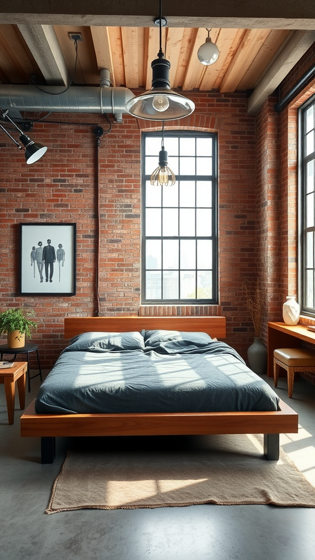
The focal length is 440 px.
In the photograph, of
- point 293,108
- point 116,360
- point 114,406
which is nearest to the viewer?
point 114,406

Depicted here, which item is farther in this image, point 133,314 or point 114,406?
point 133,314

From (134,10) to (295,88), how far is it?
2.47 metres

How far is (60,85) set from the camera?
5344 mm

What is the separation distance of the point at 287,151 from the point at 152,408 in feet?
12.0

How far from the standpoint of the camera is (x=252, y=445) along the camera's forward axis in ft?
11.3

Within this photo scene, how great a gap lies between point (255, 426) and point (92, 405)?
1175 millimetres

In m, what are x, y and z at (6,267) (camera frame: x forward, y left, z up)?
(5.90, 2.04, 0.17)

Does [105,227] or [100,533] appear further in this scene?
[105,227]

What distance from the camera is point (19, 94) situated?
203 inches

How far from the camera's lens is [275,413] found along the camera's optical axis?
3.15 metres

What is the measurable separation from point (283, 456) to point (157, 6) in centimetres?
339

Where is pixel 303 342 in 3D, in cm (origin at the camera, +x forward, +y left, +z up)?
(541, -181, -77)

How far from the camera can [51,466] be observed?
3.09 meters

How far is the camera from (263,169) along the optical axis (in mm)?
5797

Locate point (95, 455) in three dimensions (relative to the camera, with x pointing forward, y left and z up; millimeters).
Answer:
(3234, 458, -1299)

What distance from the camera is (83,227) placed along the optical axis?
19.4ft

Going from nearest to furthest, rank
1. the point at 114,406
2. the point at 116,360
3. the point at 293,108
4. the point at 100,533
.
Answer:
the point at 100,533
the point at 114,406
the point at 116,360
the point at 293,108

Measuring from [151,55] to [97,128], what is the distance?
4.24 feet

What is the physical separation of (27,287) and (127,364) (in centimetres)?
251

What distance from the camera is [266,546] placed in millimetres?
2203

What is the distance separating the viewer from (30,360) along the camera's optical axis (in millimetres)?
5902
